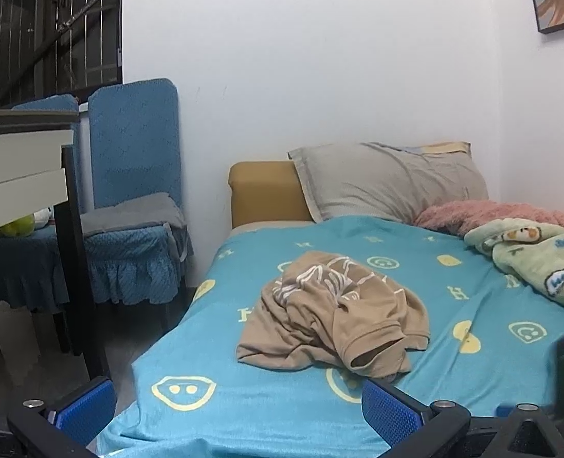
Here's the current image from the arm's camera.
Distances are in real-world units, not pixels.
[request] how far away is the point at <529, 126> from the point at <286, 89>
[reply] Around 941 mm, point to point.
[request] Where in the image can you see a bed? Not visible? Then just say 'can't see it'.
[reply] <468, 393>
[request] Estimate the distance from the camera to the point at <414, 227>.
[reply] I'd say 1133 mm.
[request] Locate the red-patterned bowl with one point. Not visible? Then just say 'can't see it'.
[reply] can't see it
